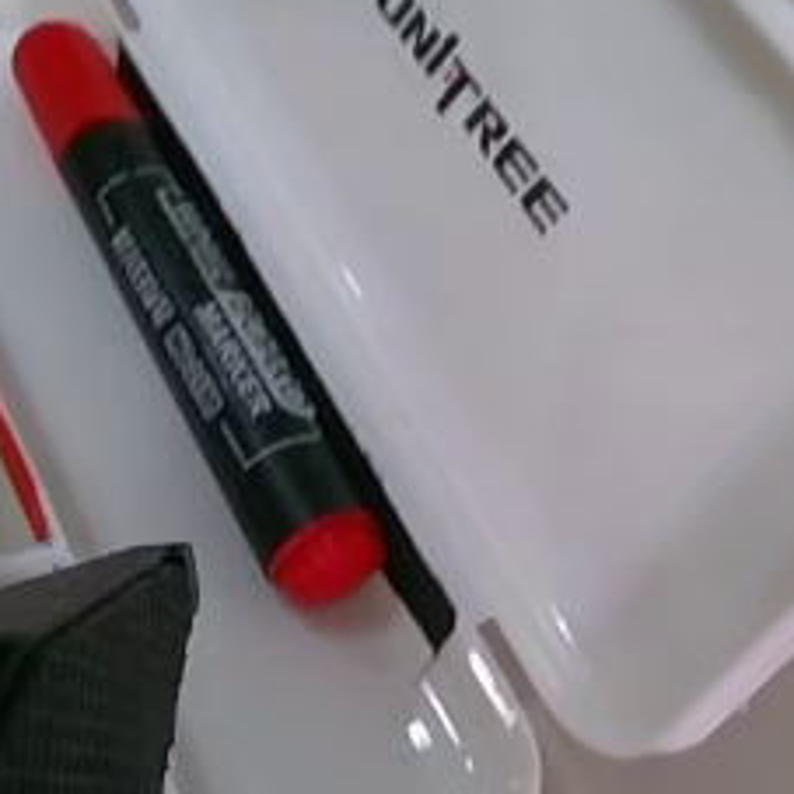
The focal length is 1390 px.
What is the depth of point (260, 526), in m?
0.193
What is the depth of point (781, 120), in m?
0.149
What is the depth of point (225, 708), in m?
0.185
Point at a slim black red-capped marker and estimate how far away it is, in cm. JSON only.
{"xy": [250, 407], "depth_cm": 19.9}
